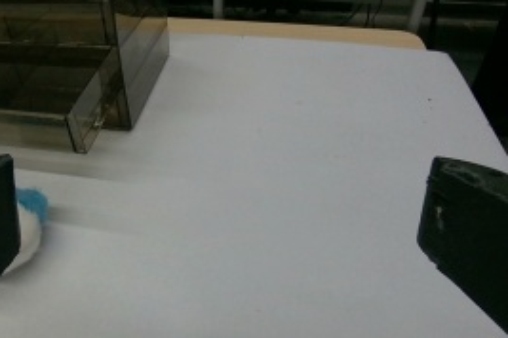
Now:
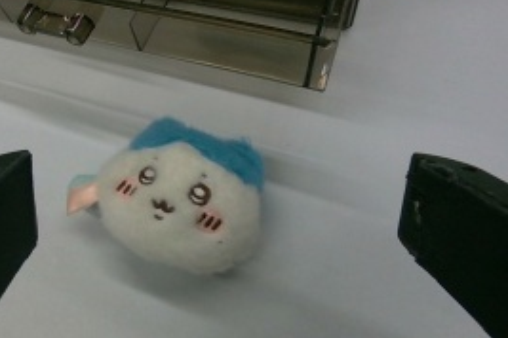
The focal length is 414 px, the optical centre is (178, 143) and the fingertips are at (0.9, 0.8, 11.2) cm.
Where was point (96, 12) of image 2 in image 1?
out of view
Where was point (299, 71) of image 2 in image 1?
[67, 140]
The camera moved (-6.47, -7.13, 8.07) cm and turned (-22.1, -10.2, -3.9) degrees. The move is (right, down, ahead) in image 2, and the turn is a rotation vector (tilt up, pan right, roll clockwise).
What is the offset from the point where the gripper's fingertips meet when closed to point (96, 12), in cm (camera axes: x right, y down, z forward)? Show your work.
Same point in image 1: out of view, so can't triangulate
Depth by eye ~ 16.7 cm
Right of the camera = (x - centre x) * depth / focal length = (96 - 178) * 16.7 / 414 = -3.3 cm
Down from the camera = (y - centre y) * depth / focal length = (12 - 143) * 16.7 / 414 = -5.3 cm
Offset = (right, down, depth) - fingertips = (-3.3, -5.3, 16.7) - (0.9, 0.8, 11.2) = (-4.2, -6.1, 5.5) cm
Between the fingers? no
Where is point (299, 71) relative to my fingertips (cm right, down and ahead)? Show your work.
Same point in image 1: (67, 140)
Lens distortion: small
With the camera's turn undone = (67, 140) rotated by (22.1, 10.2, 3.9) degrees = (144, -32)
Parallax in x = 144 - 299 = -155 px
Pixels from centre = 144 - 178 = -34 px
Depth = (focal length * move right - pixels from centre * move ahead) / parallax = (414 * (-6.47) - (-34) * 8.07) / (-155) = (-2678.58 - (-274.38)) / (-155) = -2404.2 / (-155) = 15.5 cm
Right of the camera = (x - centre x) * depth / focal length = (299 - 178) * 15.5 / 414 = 4.5 cm
Down from the camera = (y - centre y) * depth / focal length = (71 - 143) * 15.5 / 414 = -2.7 cm
Offset = (right, down, depth) - fingertips = (4.5, -2.7, 15.5) - (0.9, 0.8, 11.2) = (3.6, -3.5, 4.3) cm
Between the fingers? no
